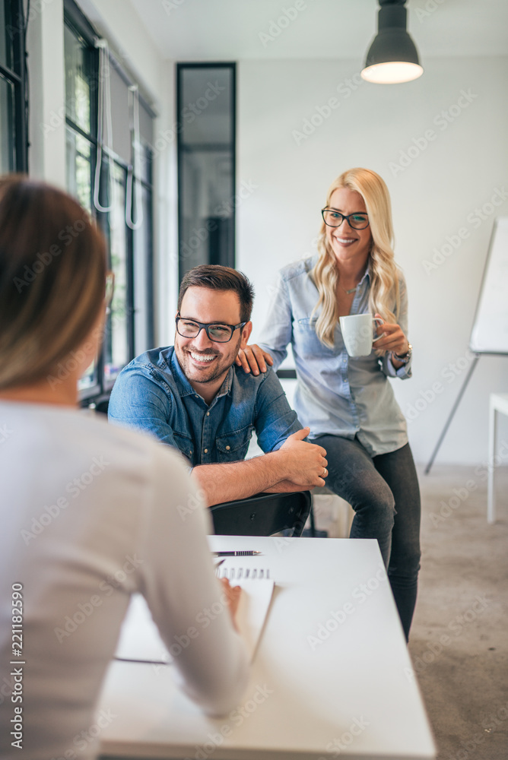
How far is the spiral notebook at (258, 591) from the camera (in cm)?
87.7
